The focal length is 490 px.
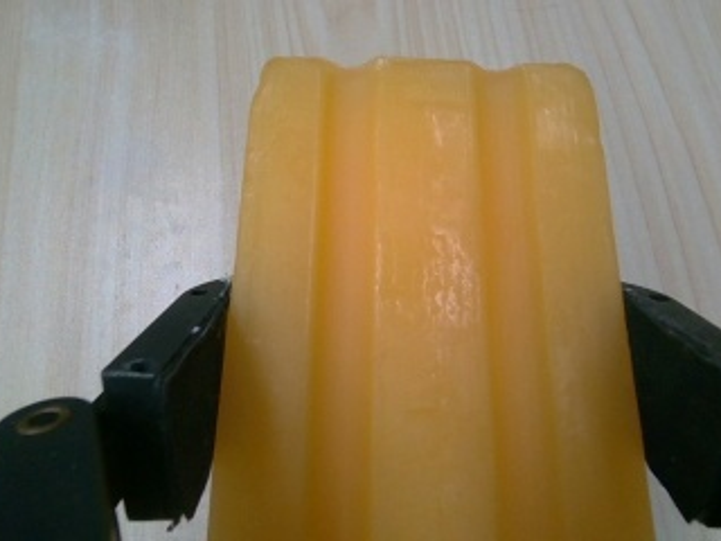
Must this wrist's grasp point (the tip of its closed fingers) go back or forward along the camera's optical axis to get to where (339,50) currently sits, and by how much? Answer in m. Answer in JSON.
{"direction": "forward", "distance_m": 0.095}

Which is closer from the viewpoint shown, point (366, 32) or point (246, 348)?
point (246, 348)

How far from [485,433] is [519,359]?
0.01m

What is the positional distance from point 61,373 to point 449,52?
193 millimetres

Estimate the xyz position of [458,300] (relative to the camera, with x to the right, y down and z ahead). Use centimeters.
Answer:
(1.6, 0.5, 8.1)

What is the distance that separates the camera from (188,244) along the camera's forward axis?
0.600ft

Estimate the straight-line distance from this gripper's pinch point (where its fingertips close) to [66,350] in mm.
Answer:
131

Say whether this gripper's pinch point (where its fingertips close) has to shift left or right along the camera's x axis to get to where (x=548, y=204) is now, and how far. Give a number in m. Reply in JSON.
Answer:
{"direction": "right", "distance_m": 0.022}

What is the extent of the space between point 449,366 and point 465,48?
17.1cm

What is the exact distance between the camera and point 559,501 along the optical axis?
0.07 meters

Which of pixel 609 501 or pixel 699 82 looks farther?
pixel 699 82

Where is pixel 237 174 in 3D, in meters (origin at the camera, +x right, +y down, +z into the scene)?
(-0.048, -0.037, 0.191)

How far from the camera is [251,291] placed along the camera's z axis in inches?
3.29

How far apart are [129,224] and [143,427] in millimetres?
140

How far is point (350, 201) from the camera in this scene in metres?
0.09

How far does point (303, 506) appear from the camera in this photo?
75mm

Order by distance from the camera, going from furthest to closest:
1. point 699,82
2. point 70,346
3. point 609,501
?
point 699,82, point 70,346, point 609,501

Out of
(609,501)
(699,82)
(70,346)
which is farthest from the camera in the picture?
(699,82)

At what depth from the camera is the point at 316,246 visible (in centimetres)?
8.5

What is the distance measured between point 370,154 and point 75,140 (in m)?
0.16

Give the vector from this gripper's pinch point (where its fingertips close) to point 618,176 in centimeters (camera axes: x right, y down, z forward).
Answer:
(8.9, -4.3, 7.5)

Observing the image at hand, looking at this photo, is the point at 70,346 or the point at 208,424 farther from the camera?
the point at 70,346

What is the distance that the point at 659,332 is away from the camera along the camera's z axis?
0.244 feet

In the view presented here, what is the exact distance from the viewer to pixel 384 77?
93 millimetres

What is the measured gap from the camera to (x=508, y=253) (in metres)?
0.08

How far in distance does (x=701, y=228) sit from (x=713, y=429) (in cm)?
14.7

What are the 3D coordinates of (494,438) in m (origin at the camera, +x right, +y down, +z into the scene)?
(0.021, 0.026, 0.076)
